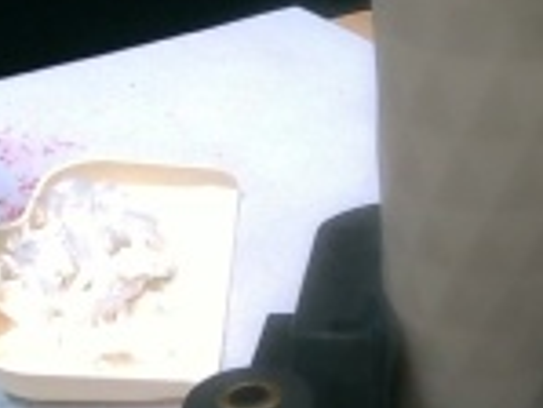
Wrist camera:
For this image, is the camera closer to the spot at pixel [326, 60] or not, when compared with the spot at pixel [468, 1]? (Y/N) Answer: N
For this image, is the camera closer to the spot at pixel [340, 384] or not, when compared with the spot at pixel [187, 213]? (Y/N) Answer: Y
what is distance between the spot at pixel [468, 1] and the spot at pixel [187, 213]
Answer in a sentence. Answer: As the crow flies, the spot at pixel [468, 1] to the spot at pixel [187, 213] is 0.402 metres.
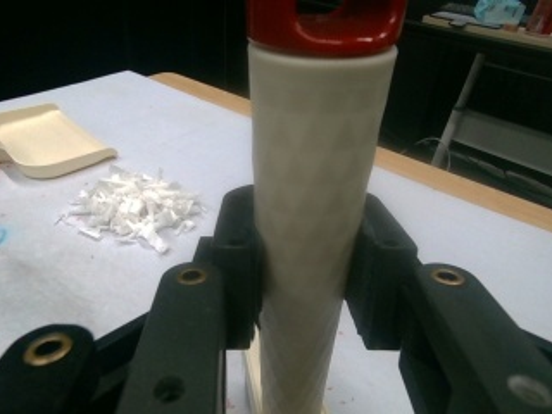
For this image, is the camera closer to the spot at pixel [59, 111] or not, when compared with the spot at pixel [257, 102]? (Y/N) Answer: N
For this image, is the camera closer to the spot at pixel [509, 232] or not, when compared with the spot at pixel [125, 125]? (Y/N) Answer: Y
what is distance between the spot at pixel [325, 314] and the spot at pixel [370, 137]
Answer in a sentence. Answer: As the crow flies, the spot at pixel [325, 314] to the spot at pixel [370, 137] is 0.046 metres.
